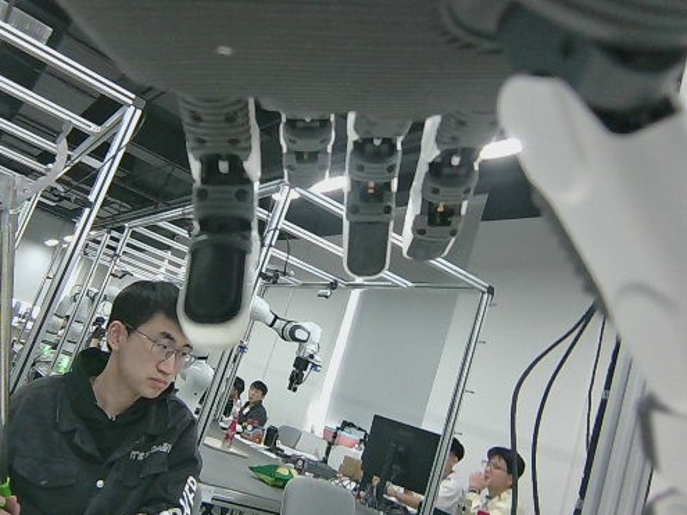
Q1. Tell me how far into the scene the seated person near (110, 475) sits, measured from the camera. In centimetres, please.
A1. 124.4cm

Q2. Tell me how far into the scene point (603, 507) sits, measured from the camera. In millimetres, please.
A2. 711mm

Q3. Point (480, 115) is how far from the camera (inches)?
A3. 6.7in

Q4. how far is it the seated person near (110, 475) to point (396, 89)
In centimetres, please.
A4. 132.3cm

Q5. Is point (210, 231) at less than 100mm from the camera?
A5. No

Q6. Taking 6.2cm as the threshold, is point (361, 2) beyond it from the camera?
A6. Yes

